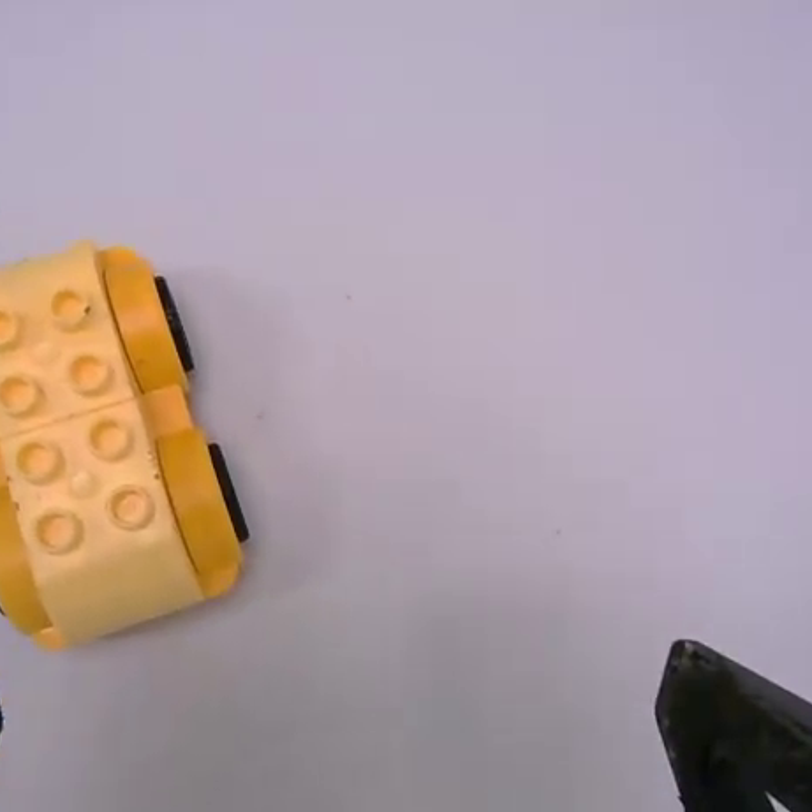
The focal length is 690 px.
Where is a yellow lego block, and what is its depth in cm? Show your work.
Position in the image: (110, 518)
Endpoints: (22, 262), (137, 621)
Span in pixels = √((137 − 22)² + (621 − 262)²) = 377 px
Actual span ≈ 8.8 cm
Depth = focal length × actual span / span in pixels = 690 × 8.8 / 377 = 16.1 cm
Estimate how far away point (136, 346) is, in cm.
16.5
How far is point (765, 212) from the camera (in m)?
0.224
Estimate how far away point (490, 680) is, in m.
0.186
